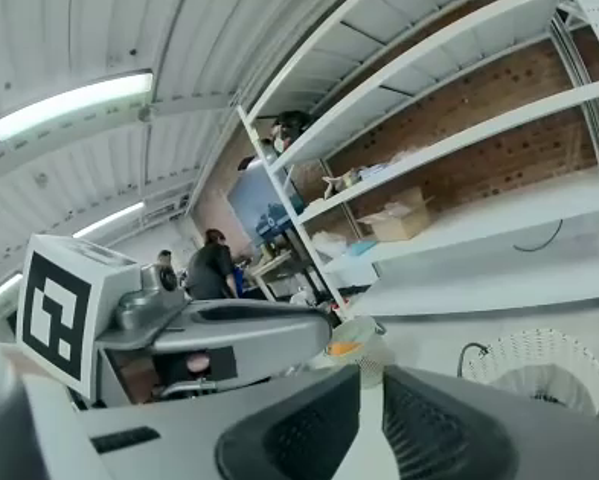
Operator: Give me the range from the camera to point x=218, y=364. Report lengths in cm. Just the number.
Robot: 11.8
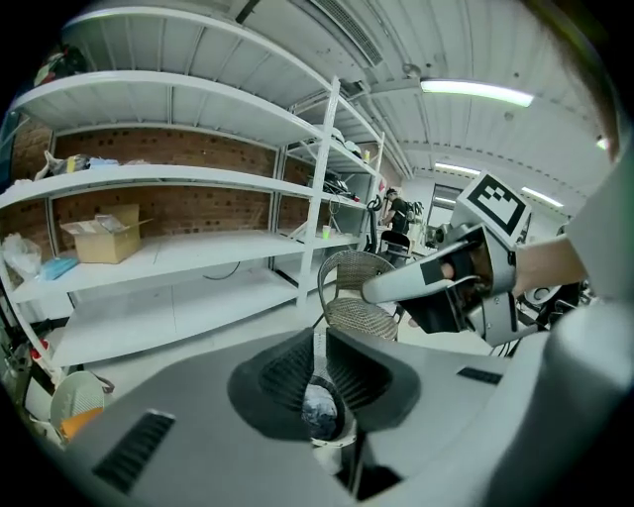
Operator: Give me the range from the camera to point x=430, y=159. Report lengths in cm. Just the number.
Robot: 313.3
